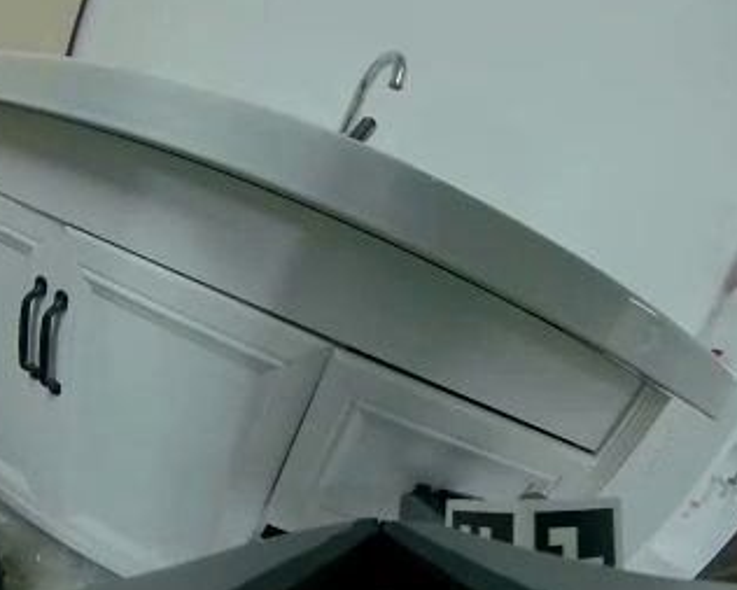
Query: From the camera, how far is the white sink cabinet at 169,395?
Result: Approx. 304 mm.
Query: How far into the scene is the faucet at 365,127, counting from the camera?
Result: Approx. 572 mm.
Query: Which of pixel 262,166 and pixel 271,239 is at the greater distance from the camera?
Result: Pixel 271,239.
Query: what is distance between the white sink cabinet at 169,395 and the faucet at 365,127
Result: Approx. 496 mm.
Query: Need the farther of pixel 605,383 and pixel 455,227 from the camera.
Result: Pixel 605,383.
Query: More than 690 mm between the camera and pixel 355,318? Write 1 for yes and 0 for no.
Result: 0
